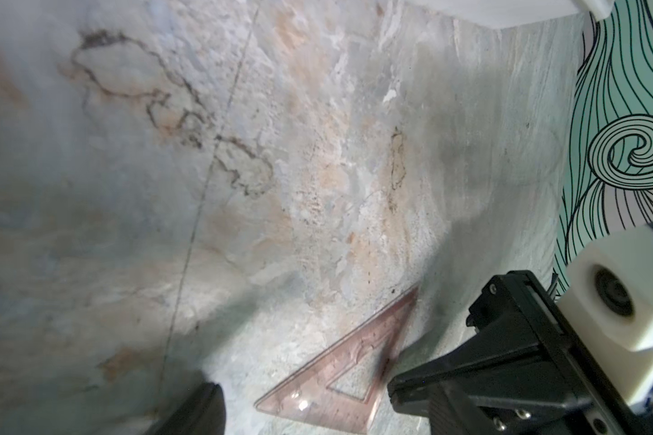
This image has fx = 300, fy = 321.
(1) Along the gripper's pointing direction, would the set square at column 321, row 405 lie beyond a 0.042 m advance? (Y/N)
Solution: N
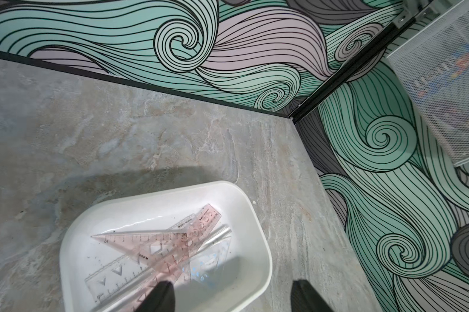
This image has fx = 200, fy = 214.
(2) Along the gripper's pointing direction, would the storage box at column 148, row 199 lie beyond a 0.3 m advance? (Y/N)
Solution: N
